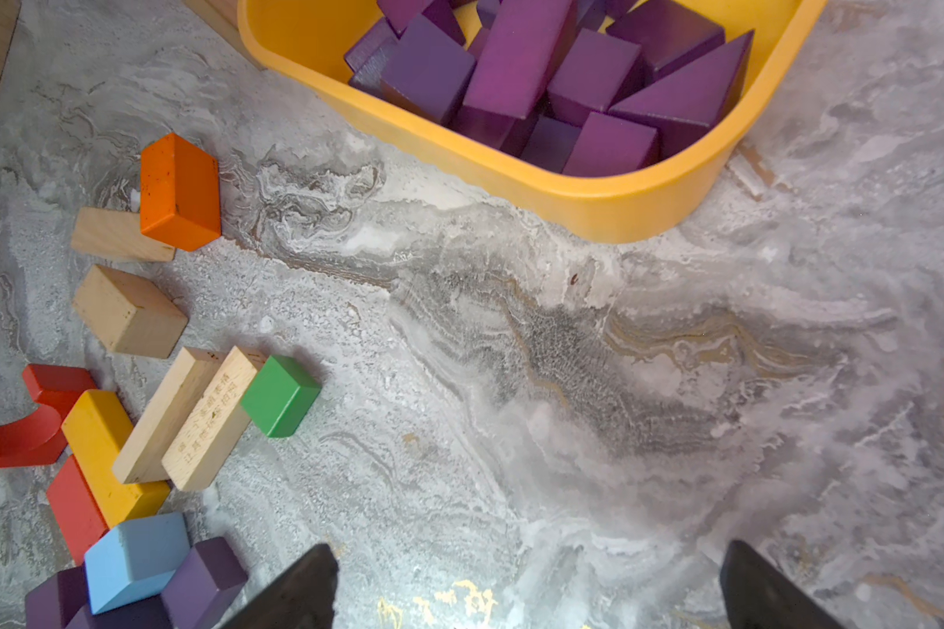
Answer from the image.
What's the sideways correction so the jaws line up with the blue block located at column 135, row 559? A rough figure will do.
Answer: That's 20 centimeters to the left.
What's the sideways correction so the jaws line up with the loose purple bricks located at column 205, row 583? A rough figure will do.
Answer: That's 16 centimeters to the left.
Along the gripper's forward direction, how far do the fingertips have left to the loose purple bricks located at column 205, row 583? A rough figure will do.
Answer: 6 centimeters.
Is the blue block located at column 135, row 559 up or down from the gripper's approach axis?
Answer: It's down.
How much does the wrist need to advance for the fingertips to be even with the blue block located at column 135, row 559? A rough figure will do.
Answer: Looks like 7 centimeters.
